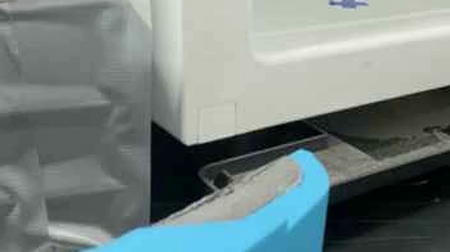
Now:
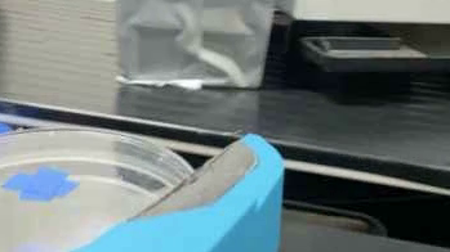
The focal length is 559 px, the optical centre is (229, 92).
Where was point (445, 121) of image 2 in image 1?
out of view
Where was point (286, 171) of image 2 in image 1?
out of view
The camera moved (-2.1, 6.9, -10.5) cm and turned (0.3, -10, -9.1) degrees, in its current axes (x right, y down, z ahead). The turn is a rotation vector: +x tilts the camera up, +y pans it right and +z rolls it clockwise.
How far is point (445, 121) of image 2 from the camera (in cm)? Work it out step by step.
Match in image 1: out of view, so can't triangulate
Depth ≈ 31.6 cm
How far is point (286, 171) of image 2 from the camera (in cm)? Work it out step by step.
Match in image 1: out of view, so can't triangulate
Depth ≈ 27.8 cm
